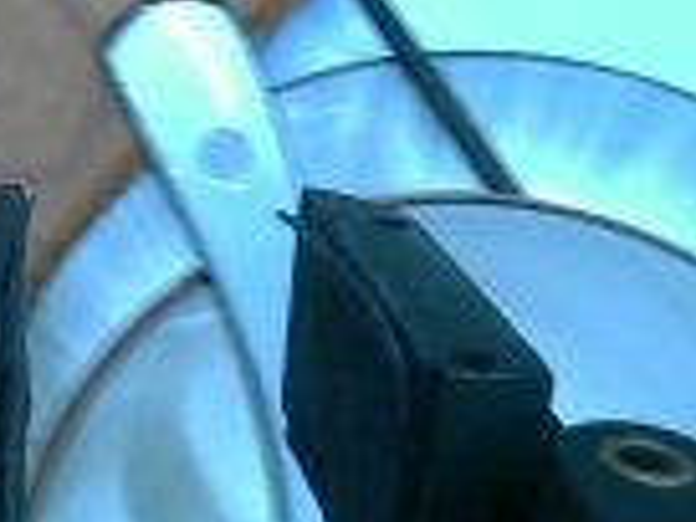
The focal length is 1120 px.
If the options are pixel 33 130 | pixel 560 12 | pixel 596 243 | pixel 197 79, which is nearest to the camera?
pixel 197 79

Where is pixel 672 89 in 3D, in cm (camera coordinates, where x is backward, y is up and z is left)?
(-21.8, 3.1, -5.6)

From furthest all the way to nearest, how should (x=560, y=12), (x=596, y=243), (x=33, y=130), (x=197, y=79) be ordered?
1. (x=560, y=12)
2. (x=33, y=130)
3. (x=596, y=243)
4. (x=197, y=79)

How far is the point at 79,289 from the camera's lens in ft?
0.592

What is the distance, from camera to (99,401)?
0.132 meters

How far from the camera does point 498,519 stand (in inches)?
3.15

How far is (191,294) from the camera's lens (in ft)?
0.452

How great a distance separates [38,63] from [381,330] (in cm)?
15.5

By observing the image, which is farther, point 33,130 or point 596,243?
point 33,130

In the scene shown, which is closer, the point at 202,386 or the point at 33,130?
the point at 202,386

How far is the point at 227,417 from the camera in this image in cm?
14.6

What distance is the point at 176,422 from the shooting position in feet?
0.466

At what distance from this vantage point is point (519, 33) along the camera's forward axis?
0.251 m

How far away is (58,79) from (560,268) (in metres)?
0.110

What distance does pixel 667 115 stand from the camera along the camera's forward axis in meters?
0.219

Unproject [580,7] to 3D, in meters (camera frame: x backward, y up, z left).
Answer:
(-0.256, 0.054, -0.048)

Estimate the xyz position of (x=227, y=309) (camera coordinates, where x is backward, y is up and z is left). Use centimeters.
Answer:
(-13.8, -0.6, 1.5)

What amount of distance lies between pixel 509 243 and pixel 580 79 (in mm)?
71

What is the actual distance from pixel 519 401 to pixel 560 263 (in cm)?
8.2

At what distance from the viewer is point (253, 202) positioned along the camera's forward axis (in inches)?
5.34

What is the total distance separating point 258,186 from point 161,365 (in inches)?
0.99

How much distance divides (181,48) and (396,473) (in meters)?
0.069
